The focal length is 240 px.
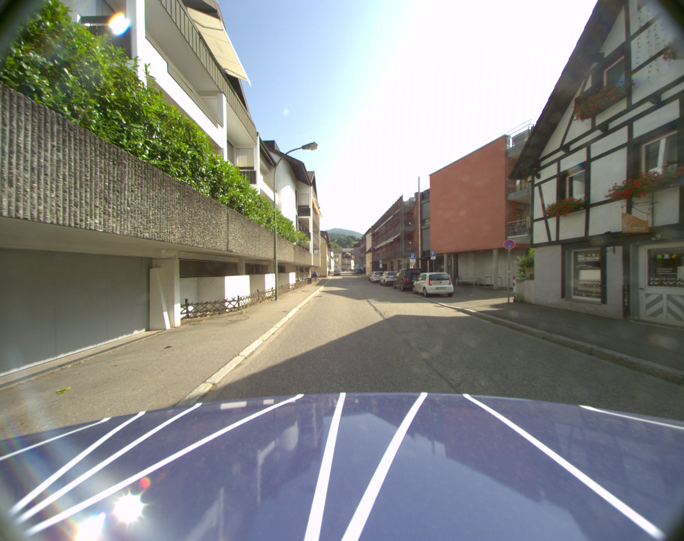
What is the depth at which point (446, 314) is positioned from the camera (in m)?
9.54

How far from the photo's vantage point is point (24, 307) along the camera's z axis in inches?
164

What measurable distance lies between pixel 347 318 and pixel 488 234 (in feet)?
47.0

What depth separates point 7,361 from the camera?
13.0 feet

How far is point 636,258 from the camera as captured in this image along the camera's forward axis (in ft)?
20.6

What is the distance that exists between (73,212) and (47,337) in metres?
3.26

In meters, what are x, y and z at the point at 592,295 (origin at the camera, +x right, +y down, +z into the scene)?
(8.49, 0.77, 8.20)

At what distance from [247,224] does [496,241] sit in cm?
1636

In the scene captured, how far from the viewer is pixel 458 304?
11654mm

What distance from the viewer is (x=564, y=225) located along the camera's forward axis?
27.0 ft

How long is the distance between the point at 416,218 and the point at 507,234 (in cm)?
1275

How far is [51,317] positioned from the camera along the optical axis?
180 inches

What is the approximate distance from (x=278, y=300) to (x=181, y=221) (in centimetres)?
810

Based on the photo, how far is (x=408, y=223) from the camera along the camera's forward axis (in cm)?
3164

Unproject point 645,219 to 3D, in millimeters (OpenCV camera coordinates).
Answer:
(7490, -1327, 5957)

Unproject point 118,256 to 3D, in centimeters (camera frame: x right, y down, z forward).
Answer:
(-517, -39, 551)

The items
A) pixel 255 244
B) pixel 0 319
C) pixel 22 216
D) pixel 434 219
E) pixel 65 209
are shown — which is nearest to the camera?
pixel 22 216

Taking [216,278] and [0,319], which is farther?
[216,278]

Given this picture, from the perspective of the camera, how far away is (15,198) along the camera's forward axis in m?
2.52

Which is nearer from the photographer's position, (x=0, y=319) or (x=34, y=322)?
(x=0, y=319)

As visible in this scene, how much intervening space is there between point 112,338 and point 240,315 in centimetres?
333

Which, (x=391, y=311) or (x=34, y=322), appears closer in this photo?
(x=34, y=322)

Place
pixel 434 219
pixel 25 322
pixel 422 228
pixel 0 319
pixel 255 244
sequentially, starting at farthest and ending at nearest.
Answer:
1. pixel 422 228
2. pixel 434 219
3. pixel 255 244
4. pixel 25 322
5. pixel 0 319
